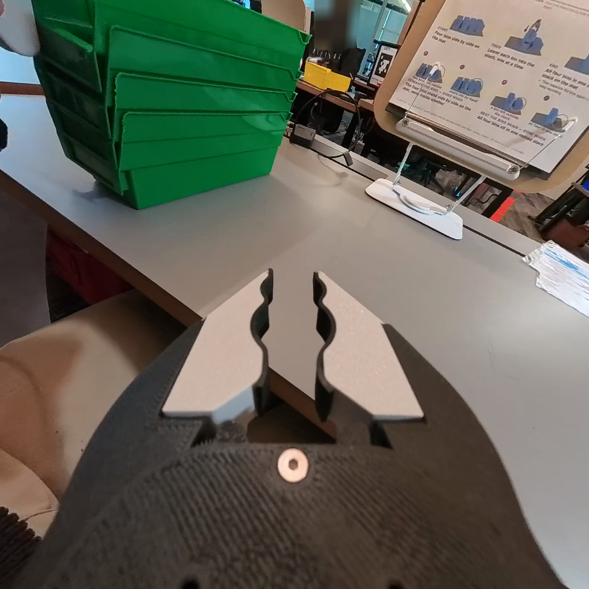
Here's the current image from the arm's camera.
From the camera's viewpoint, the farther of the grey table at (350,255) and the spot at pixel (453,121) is the spot at pixel (453,121).
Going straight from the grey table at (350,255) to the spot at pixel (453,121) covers 30.3 centimeters.
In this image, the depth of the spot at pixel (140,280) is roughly 23.5 centimeters.
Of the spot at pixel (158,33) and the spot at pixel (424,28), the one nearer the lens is the spot at pixel (158,33).
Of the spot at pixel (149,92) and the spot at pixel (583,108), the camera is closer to the spot at pixel (149,92).
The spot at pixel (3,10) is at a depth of 17.9 centimeters.
